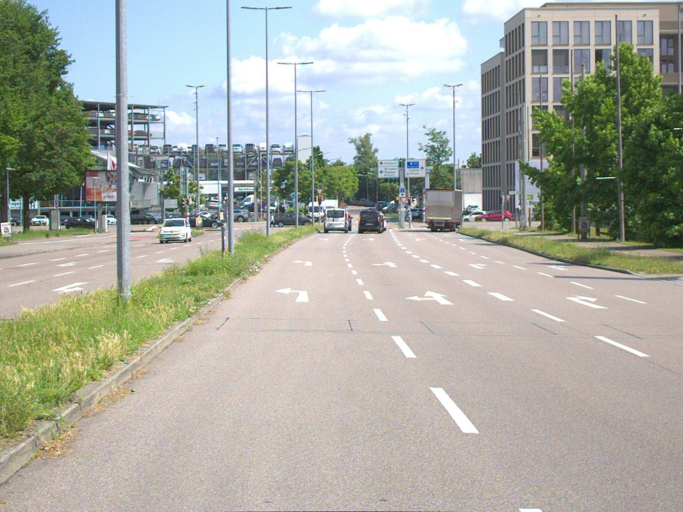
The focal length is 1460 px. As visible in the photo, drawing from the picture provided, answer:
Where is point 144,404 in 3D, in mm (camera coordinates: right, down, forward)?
(-1593, 1192, 11782)

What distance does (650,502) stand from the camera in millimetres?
7967

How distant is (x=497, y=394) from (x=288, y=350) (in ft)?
14.9

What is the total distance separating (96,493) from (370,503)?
58.9 inches

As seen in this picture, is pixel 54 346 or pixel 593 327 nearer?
pixel 54 346

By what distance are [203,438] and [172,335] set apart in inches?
299

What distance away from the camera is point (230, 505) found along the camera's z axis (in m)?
7.57

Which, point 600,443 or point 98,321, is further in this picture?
point 98,321

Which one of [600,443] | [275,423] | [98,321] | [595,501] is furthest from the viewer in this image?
[98,321]

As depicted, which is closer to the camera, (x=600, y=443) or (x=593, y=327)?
(x=600, y=443)

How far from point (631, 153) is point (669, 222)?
477 inches

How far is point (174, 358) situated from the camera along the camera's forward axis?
15931 mm

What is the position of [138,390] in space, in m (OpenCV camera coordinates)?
(-1.77, 1.17, 12.80)

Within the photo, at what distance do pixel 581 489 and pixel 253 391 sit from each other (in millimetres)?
5201

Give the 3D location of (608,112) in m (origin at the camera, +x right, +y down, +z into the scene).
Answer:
(14.26, -7.64, 78.28)

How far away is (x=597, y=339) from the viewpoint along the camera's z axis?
19.7 meters

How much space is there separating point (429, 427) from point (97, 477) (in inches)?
123

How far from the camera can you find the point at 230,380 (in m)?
13.9

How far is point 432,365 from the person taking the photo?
15.9m

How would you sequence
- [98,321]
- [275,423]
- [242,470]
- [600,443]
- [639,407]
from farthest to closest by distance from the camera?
[98,321], [639,407], [275,423], [600,443], [242,470]

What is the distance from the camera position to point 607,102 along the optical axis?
7768 centimetres

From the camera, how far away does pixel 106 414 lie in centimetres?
1115

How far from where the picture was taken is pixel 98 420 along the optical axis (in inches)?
426
